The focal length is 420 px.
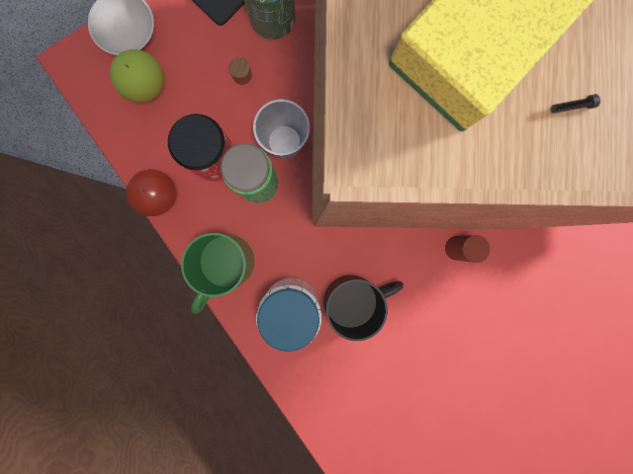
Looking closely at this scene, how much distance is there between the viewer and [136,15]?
2.140ft

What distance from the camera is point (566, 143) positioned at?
0.24m

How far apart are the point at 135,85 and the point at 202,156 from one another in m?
0.16

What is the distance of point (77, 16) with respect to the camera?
1.51 metres

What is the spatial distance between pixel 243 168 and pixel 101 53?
348mm

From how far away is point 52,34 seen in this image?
1.51 meters

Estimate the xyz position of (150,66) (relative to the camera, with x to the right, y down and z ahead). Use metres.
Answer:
(-0.234, -0.241, 0.601)

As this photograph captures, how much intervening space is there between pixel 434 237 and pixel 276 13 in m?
0.40

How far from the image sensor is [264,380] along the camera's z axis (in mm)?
657

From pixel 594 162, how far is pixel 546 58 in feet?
0.22

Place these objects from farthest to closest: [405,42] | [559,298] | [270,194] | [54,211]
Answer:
[54,211] → [559,298] → [270,194] → [405,42]

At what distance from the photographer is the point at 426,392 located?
0.66 m

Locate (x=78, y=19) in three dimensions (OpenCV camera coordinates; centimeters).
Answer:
(-84.6, -77.6, 151.0)

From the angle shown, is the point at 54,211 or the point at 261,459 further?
the point at 261,459

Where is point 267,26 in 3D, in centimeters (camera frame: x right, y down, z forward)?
(-7.1, -30.6, 61.6)

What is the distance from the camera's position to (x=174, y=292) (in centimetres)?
121.5

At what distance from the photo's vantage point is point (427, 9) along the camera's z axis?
206 millimetres

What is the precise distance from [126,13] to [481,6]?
626 millimetres

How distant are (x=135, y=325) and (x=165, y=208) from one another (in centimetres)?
38.7

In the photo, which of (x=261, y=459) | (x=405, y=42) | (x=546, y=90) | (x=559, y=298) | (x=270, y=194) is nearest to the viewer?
(x=405, y=42)

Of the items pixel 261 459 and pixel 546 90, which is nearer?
pixel 546 90

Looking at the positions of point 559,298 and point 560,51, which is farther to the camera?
point 559,298

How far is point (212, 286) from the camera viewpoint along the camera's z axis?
625 millimetres
